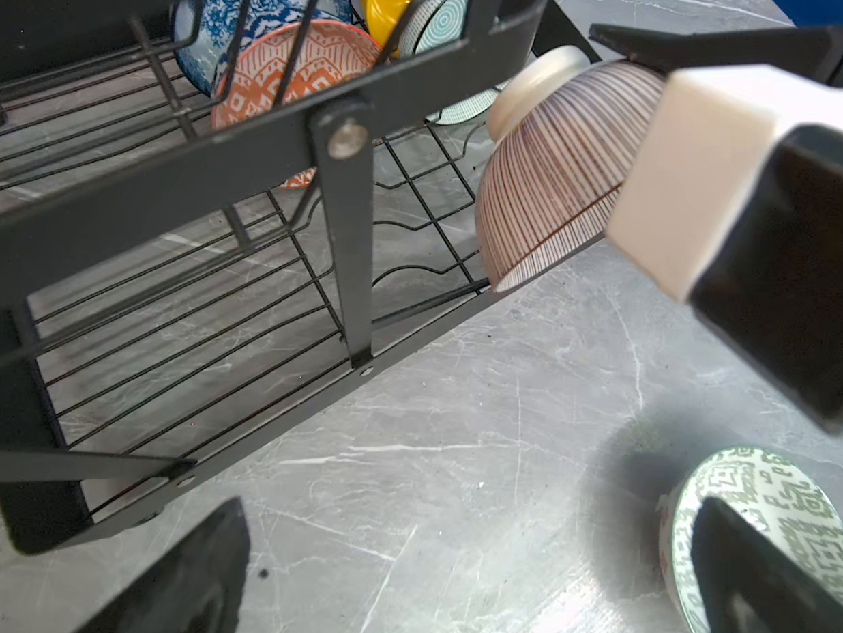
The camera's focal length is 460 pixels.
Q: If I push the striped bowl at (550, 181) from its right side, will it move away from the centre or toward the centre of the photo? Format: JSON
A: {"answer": "toward the centre"}
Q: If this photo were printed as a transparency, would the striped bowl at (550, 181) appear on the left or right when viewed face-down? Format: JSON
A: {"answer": "left"}
